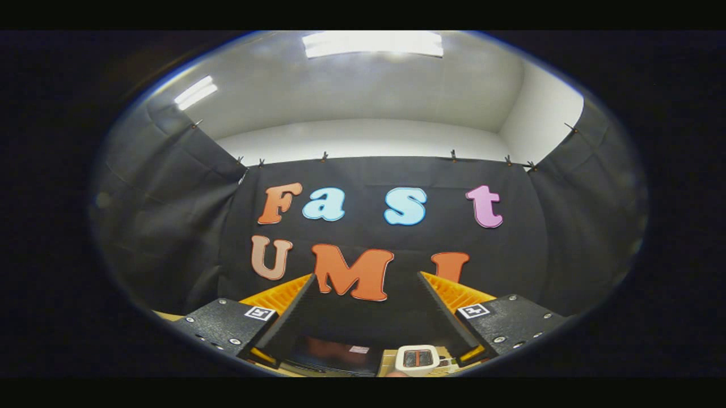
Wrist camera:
Q: Can you tell how much farther the camera is from the surface at x=315, y=194 than from the surface at x=455, y=205, in centimetres? Number only.
A: 17.3
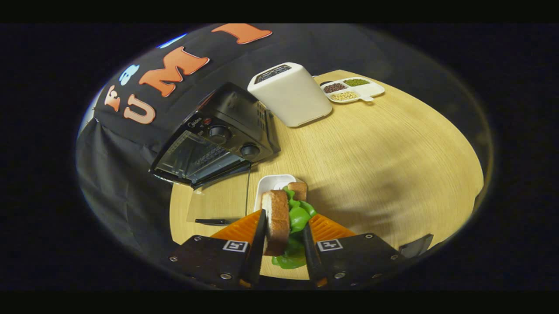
Q: Can you tell how much farther the camera is from the round wooden table at x=371, y=165 than from the surface at x=297, y=263, in centimetres? Number only.
A: 9.3
